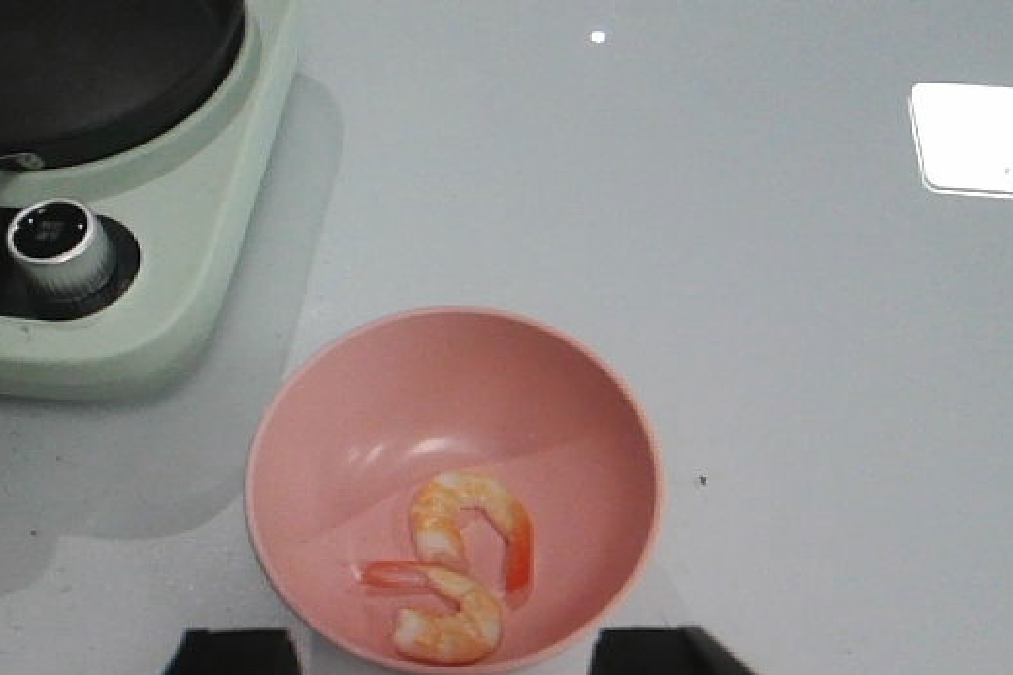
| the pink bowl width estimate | 13 centimetres |
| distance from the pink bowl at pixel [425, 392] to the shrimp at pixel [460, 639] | 9 centimetres |
